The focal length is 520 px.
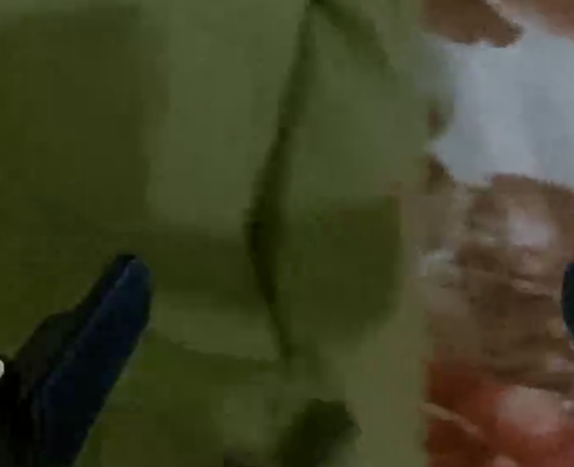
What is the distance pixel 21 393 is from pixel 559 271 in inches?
7.10

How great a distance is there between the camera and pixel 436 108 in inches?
8.28

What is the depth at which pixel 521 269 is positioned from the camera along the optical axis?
0.19 metres

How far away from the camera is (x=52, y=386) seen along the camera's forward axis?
0.257 feet

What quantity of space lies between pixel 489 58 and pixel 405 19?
0.04m

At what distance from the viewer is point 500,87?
0.658 ft

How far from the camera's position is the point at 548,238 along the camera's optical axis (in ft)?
0.60

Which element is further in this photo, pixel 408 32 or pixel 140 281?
pixel 408 32

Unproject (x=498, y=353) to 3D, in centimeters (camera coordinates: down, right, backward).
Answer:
(4.8, 7.8, -18.4)

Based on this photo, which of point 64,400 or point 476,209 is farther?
point 476,209

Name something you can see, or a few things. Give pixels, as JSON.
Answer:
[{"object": "folded garment", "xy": [157, 123]}]

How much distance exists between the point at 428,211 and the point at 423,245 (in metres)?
0.01

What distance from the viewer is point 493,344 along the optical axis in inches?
7.30

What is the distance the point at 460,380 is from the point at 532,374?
28 mm

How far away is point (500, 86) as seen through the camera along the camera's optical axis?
20.1cm

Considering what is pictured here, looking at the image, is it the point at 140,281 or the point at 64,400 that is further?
the point at 140,281

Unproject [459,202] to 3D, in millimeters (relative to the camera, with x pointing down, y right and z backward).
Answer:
(-11, 69, -201)

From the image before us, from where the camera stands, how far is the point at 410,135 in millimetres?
197
